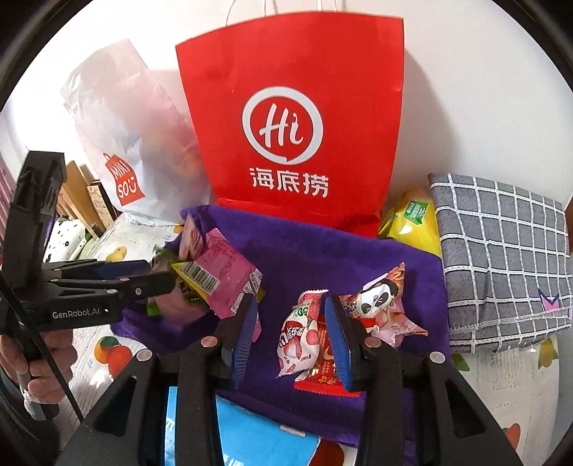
distance from the red packet at (322, 373) to the point at (188, 152): 0.318 m
estimated depth of the red packet at (322, 373): 0.152 m
the point at (189, 273) depth estimate: 0.177 m
distance from camera to the point at (202, 93): 0.182 m
more distant of the point at (206, 351) / the point at (188, 152): The point at (188, 152)
shallower of the point at (257, 91) and the point at (140, 188): The point at (257, 91)
